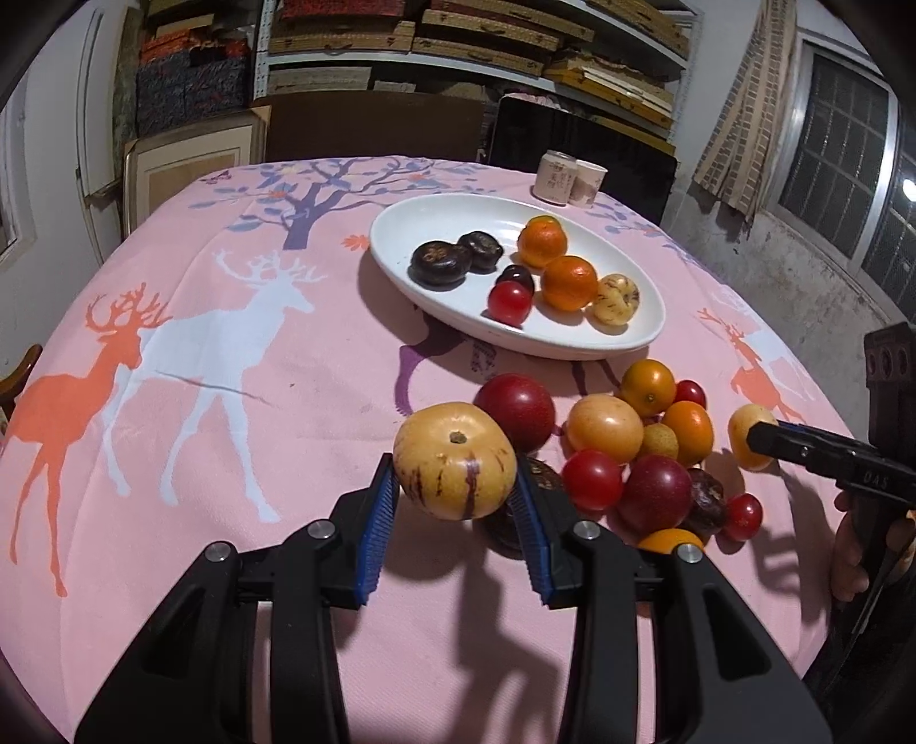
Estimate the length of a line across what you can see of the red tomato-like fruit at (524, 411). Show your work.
Actual span ≈ 3.8 cm
Edge pixels: (493, 377), (548, 438)
Span in pixels = √((548 − 493)² + (438 − 377)²) = 82 px
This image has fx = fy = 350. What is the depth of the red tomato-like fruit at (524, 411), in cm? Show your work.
Distance = focal length × actual span ÷ span in pixels = 350 × 3.8 ÷ 82 = 16.2 cm
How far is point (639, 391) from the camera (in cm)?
19.2
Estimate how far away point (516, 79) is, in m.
1.027
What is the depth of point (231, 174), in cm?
44.1
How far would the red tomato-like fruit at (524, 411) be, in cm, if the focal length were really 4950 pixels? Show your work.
Distance = focal length × actual span ÷ span in pixels = 4950 × 3.8 ÷ 82 = 229.4 cm
